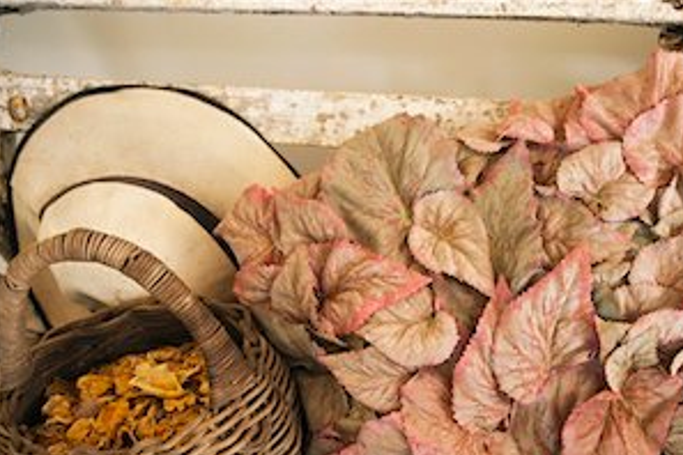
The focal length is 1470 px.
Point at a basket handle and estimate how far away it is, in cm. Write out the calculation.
Position in the image: (141, 274)
Edges: (3, 283), (238, 348)
Apparent size = sqrt((238 - 3)**2 + (348 - 283)**2) = 244 px
Actual size ~ 18.5 cm
Distance = focal length * actual size / apparent size = 1470 * 18.5 / 244 = 111.5 cm
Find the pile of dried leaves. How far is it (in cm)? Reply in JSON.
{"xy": [509, 320], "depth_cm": 113.8}
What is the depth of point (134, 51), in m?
1.515
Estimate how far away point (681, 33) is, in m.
1.233
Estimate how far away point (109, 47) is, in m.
1.520
